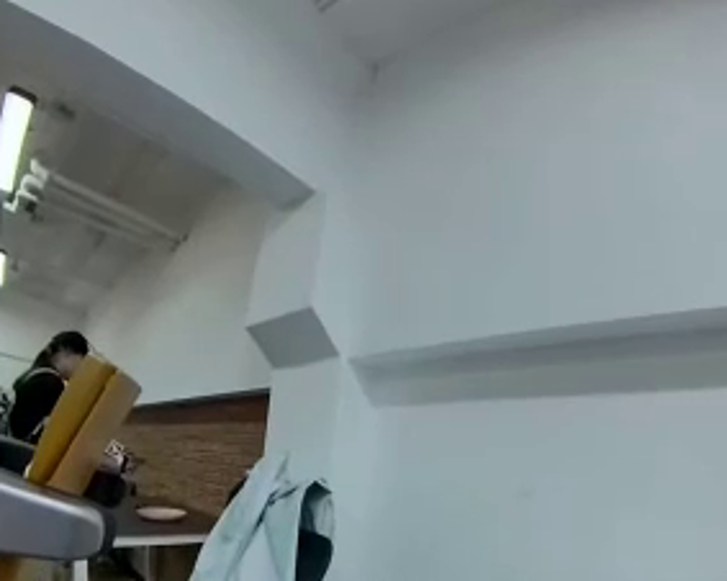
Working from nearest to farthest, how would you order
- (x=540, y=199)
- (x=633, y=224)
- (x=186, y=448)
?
(x=633, y=224)
(x=540, y=199)
(x=186, y=448)

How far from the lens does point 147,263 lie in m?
3.986

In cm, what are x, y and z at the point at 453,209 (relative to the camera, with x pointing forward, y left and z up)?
(135.4, -30.5, 28.7)

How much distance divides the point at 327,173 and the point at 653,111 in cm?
125.5

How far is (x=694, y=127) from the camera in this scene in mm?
903

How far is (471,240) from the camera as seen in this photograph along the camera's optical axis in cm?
124.3

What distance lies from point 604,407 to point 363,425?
821mm

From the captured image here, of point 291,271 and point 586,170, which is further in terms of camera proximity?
point 291,271

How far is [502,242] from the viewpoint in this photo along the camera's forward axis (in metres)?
1.161

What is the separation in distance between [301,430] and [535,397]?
0.831 meters

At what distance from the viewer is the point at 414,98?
1.823m

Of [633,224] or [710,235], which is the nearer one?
[710,235]

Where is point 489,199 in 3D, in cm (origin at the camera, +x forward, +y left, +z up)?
(126.8, -40.5, 31.2)

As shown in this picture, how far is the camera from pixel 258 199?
8.631ft

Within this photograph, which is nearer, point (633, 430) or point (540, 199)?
point (633, 430)

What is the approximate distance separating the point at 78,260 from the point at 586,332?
533.8 cm

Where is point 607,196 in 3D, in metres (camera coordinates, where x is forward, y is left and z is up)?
(0.996, -0.671, 0.296)

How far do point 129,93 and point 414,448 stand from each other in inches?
63.38

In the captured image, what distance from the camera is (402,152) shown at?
1690mm

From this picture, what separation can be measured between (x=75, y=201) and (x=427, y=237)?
3.036m

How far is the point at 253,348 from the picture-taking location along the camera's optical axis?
192.7 cm

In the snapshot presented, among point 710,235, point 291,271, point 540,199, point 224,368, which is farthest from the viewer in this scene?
point 224,368

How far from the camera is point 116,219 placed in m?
3.219
